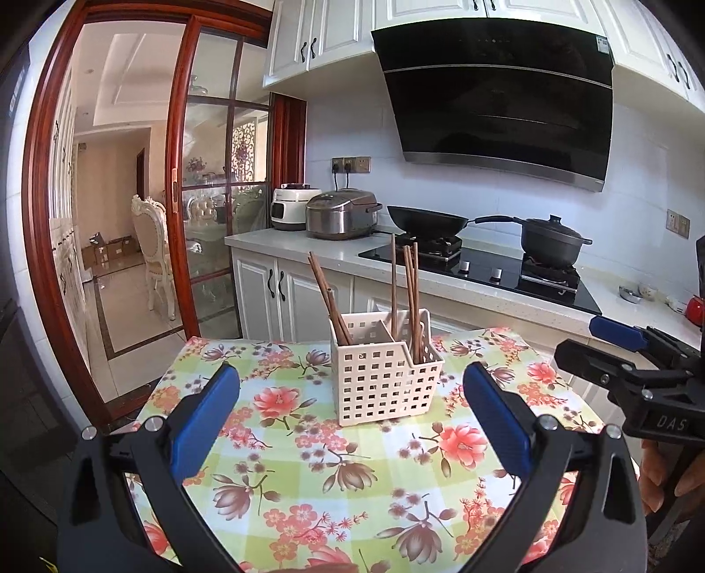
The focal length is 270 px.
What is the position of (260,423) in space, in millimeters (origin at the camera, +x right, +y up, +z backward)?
(-135, -197, -353)

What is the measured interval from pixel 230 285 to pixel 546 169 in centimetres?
171.7

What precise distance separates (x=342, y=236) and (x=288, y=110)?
1010 millimetres

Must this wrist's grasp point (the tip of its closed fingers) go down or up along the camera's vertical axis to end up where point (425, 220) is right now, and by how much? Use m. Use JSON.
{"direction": "up", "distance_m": 0.264}

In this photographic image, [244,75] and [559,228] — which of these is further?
[244,75]

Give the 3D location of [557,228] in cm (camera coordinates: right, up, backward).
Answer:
(62.9, 18.8, -64.2)

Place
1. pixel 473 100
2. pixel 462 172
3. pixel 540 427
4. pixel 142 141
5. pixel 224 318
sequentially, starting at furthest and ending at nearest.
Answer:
pixel 142 141
pixel 224 318
pixel 462 172
pixel 473 100
pixel 540 427

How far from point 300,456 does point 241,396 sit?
0.510 feet

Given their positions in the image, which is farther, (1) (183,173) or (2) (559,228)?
(1) (183,173)

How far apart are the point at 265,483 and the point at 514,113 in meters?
1.195

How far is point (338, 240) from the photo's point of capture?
1.162 metres

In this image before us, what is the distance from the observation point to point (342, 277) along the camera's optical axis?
35.47 inches

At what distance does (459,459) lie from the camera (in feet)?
0.973

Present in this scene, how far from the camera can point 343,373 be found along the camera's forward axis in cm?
31.8

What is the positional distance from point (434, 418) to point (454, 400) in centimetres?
5.8

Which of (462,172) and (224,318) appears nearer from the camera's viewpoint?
(462,172)

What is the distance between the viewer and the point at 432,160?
105.8 cm

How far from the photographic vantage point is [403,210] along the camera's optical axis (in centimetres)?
88.3

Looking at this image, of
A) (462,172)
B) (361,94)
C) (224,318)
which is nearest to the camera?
(462,172)

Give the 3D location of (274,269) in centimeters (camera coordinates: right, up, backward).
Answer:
(-31.9, 8.5, -110.0)

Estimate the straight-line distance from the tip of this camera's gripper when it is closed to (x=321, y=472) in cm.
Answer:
25.0

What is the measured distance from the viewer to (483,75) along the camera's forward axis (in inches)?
25.58

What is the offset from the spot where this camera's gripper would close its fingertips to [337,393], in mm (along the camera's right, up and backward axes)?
(-18, -101, -209)

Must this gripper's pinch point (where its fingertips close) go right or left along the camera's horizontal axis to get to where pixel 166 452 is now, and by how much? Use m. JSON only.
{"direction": "left", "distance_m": 0.057}

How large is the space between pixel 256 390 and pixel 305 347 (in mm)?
155

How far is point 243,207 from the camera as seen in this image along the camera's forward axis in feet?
4.864

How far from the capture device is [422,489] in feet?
0.844
